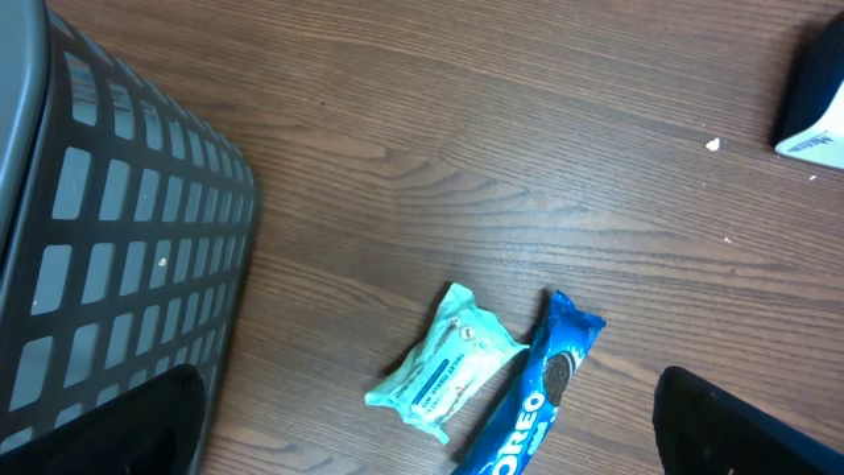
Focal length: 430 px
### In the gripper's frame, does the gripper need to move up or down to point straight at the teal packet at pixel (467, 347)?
You'd move down.

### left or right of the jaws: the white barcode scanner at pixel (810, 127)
The white barcode scanner at pixel (810, 127)? right.

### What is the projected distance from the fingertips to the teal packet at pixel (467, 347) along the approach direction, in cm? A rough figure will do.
21 centimetres from the fingertips.

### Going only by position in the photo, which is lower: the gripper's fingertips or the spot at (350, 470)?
In the photo, the spot at (350, 470) appears lower than the gripper's fingertips.

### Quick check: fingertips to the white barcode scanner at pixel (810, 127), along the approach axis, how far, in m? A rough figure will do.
0.26 metres more.

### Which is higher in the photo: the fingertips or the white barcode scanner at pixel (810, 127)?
In the photo, the white barcode scanner at pixel (810, 127) appears higher than the fingertips.

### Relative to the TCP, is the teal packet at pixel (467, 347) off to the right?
yes

